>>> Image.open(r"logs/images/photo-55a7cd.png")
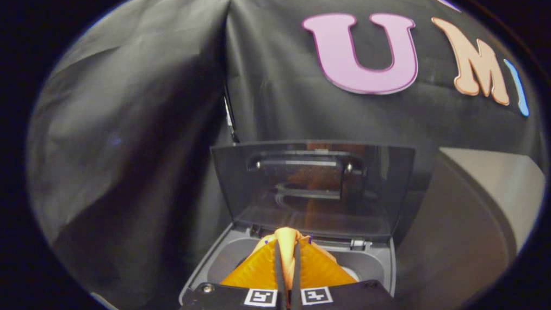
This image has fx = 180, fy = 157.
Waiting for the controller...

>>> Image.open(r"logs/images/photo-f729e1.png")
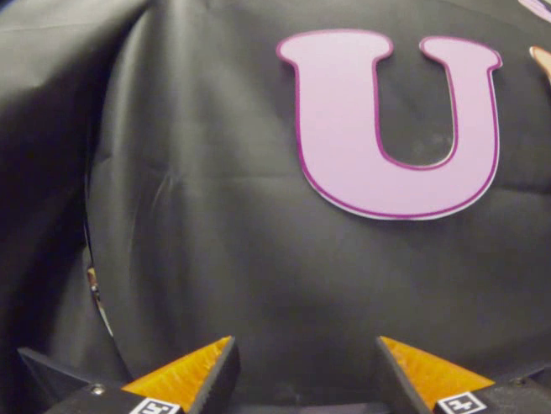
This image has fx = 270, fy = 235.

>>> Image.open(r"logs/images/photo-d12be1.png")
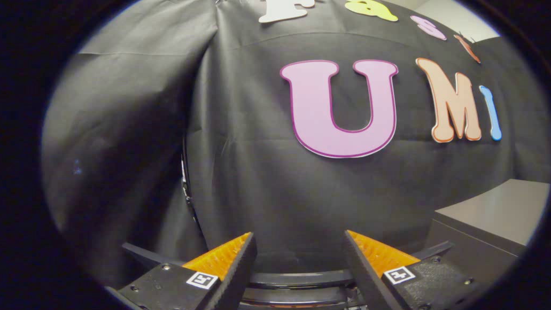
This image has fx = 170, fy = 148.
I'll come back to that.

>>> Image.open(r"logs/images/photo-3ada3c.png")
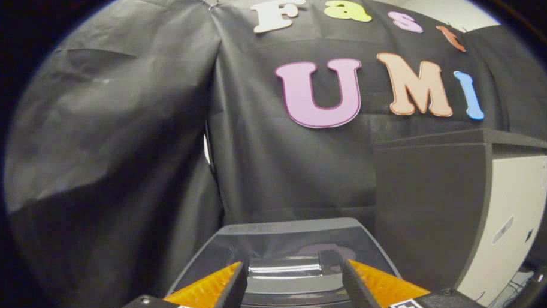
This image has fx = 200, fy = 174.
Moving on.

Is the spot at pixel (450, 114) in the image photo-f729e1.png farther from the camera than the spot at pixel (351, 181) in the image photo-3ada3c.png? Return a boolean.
False
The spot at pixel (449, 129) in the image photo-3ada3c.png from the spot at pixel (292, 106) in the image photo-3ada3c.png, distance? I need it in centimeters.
56.7
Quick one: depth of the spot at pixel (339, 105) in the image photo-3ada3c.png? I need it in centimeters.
56.0
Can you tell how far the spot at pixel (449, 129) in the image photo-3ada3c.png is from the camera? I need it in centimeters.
48.6
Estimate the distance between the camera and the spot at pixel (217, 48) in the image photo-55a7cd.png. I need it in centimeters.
42.9
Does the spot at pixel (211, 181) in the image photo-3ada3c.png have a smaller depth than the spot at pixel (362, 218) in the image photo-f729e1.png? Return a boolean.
False
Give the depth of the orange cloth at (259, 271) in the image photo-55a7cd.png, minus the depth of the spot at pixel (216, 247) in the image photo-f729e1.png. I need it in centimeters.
-30.4
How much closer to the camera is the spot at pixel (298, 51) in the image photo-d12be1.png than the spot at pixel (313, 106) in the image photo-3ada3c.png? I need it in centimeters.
18.2
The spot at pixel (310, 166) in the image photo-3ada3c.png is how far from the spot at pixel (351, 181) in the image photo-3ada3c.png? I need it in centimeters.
13.4
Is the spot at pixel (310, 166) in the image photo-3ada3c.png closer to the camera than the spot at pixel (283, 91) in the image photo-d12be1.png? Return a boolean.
False
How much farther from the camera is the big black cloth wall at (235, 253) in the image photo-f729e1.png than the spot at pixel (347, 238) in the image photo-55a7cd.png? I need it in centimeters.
10.5
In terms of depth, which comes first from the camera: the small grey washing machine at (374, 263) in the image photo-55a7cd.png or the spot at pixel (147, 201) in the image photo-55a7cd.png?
small grey washing machine at (374, 263) in the image photo-55a7cd.png
